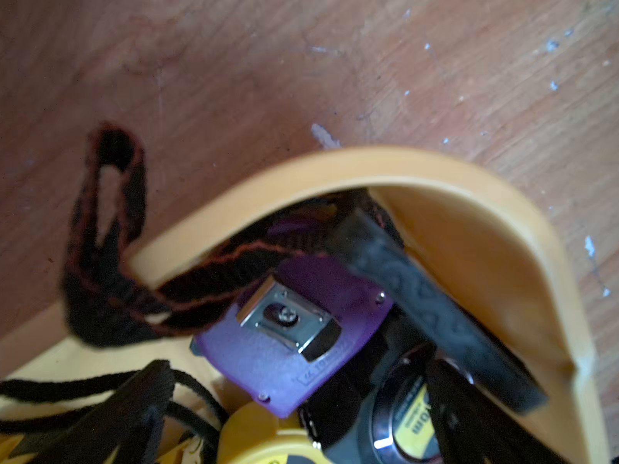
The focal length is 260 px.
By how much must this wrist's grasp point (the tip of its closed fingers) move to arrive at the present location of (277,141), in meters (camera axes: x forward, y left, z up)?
(0.005, 0.006, 0.082)

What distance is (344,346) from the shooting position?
95mm

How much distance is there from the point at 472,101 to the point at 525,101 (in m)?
0.023

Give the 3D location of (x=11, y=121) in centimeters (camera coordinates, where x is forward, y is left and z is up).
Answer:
(8.4, 10.6, 3.7)

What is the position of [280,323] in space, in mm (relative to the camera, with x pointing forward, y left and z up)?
(87, 10, -29)

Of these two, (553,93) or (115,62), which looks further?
(553,93)

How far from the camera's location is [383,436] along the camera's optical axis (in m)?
0.102

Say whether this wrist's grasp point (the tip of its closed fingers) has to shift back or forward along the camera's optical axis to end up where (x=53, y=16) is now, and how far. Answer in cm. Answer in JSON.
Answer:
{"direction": "back", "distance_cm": 1.9}

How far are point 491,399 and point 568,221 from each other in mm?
105

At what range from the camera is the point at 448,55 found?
10.1 cm

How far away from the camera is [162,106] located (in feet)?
0.296

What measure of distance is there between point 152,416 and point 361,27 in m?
0.144

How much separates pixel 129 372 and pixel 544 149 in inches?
8.31

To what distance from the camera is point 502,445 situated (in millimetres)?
65

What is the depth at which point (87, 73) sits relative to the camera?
3.28 inches

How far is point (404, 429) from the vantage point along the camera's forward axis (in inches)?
4.07

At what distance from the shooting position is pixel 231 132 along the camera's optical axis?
0.097 m

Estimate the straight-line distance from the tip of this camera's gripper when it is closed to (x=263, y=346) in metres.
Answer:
0.017

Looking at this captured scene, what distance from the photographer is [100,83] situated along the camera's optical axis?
85mm

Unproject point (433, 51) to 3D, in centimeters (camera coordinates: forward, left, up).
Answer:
(10.0, -4.6, 6.4)

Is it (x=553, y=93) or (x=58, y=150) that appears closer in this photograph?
(x=58, y=150)

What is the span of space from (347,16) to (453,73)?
0.046 metres

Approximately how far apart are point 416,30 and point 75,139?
131 millimetres

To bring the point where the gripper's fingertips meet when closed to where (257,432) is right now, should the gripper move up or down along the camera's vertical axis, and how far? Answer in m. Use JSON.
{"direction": "down", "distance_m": 0.035}

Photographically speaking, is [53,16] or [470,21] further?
[470,21]
